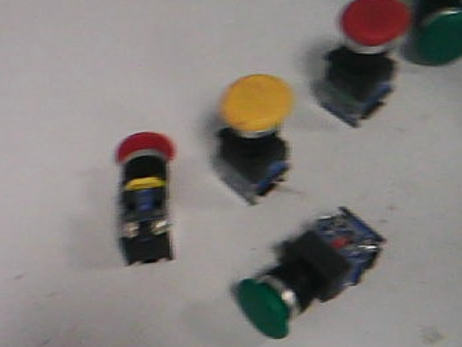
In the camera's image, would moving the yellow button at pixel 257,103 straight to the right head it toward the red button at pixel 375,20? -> yes
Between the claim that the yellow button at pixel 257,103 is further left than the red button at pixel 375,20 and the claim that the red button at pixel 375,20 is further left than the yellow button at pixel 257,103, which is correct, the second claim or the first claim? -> the first claim
